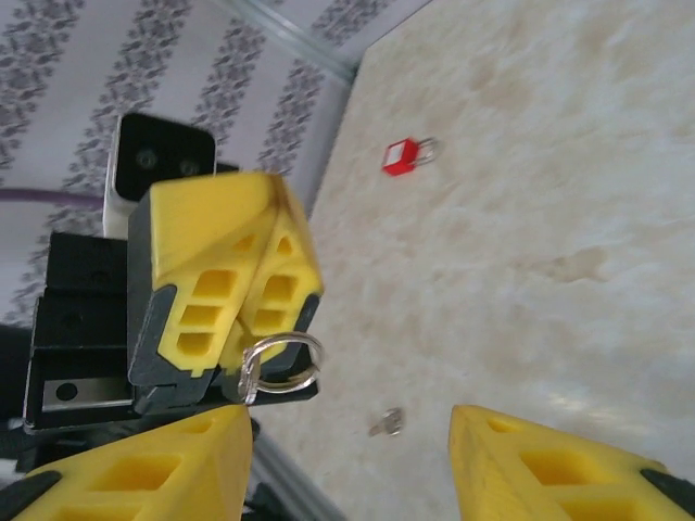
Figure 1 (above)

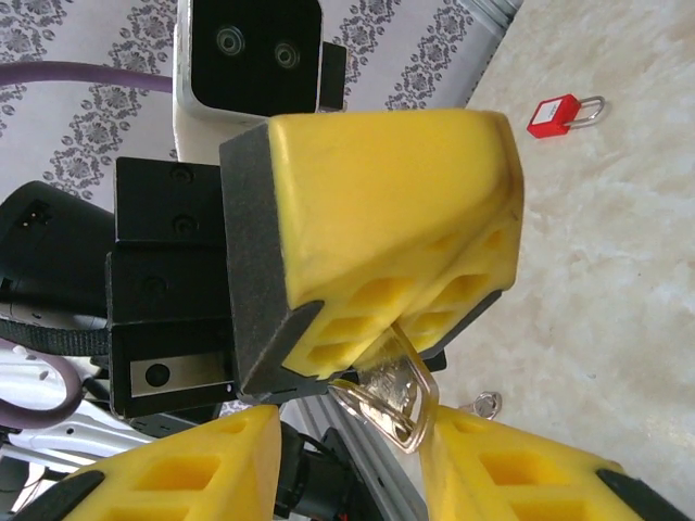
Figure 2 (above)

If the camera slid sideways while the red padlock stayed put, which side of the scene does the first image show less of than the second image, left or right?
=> left
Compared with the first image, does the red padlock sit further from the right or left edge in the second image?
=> left
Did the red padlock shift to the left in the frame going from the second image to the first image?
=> yes
